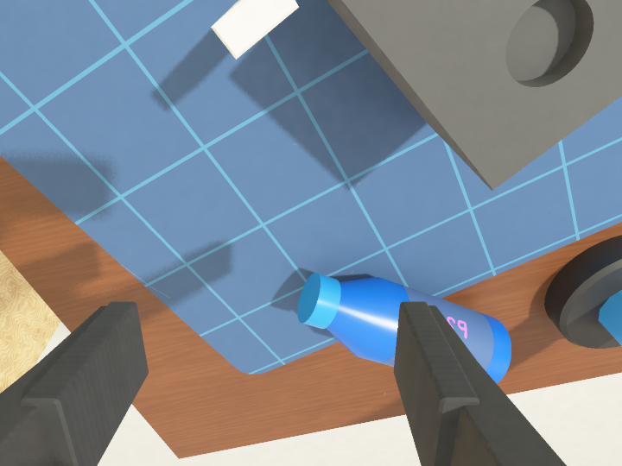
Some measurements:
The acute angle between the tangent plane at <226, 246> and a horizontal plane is 0°.
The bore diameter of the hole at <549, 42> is 25 mm.
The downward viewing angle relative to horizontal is 56°.
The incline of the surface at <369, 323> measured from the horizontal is 38°.
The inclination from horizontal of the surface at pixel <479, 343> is 50°.
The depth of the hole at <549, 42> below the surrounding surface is 8 mm.
